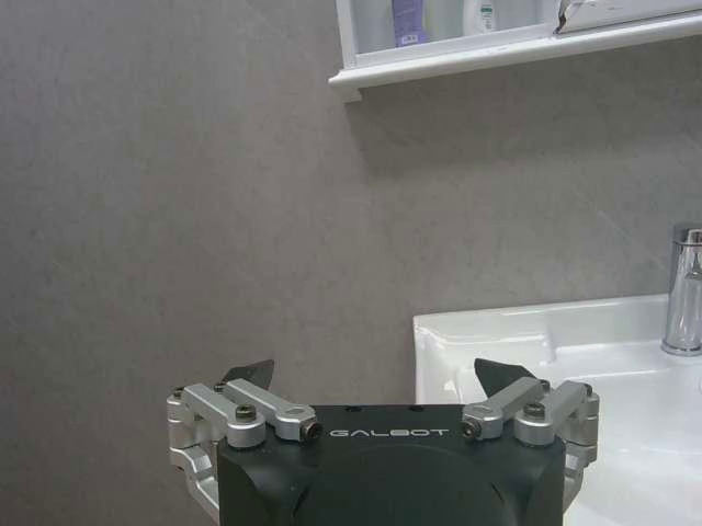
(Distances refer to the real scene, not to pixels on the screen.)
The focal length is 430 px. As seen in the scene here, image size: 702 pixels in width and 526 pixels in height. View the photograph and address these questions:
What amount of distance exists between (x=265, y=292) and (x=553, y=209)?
1.610ft

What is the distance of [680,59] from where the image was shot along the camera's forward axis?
616 mm

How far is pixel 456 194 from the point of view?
69.0 centimetres

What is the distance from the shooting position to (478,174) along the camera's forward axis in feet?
2.233

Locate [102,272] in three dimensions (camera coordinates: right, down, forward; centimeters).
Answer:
(-44.5, 0.7, 76.2)

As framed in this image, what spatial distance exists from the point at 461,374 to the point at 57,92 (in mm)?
792

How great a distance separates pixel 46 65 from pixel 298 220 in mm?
482

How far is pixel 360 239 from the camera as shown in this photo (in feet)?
2.362

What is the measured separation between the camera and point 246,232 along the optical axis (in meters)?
0.731

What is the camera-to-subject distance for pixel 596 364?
63.5 cm

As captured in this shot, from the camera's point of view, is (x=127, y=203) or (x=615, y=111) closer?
(x=615, y=111)

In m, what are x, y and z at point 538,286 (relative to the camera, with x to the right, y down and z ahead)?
(0.302, 0.029, 0.707)

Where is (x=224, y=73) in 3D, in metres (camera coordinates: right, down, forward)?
(-0.203, -0.307, 0.677)

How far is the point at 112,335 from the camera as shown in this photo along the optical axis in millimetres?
785

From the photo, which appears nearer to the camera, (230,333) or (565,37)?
(565,37)

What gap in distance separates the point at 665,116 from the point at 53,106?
3.161 feet

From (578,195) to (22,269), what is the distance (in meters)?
0.962

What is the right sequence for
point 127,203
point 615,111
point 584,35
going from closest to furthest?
1. point 584,35
2. point 615,111
3. point 127,203

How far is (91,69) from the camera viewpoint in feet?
2.275

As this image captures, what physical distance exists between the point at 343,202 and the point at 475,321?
0.943 feet

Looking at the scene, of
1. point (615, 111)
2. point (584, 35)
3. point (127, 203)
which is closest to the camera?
point (584, 35)

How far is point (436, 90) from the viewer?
661mm

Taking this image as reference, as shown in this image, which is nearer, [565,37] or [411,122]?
[565,37]
